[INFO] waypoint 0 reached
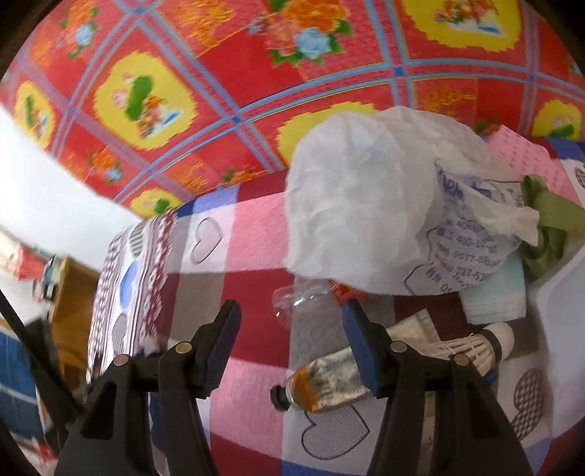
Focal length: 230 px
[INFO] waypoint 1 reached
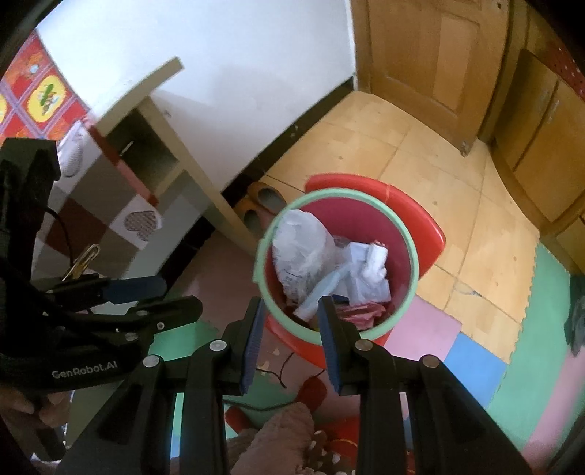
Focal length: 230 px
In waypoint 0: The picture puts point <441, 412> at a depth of 1.9 in.
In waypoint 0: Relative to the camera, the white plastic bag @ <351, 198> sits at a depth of 3.8 in.
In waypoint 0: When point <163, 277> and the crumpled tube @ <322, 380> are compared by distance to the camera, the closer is the crumpled tube @ <322, 380>.
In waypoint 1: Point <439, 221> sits 31.4 in from the camera.
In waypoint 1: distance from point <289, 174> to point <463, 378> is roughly 45.4 in
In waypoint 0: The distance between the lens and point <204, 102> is 6.2 in.
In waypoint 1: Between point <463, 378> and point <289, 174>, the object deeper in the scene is point <289, 174>.
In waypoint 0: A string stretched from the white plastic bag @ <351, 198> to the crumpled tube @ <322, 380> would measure 4.3 in.
